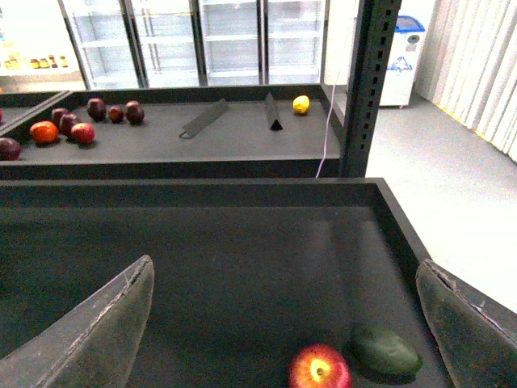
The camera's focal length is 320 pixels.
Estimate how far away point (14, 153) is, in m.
1.03
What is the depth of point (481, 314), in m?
0.07
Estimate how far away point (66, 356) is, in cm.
6.1
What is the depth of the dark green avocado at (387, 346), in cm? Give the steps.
Physical size ≈ 6.2 cm
Opposite edges: (371, 370), (396, 334)
Size in pixels = √((396 - 371)² + (370 - 334)²) = 44 px
Distance from the camera = focal length · physical size / size in pixels = 320 · 6.2 / 44 = 45.1 cm
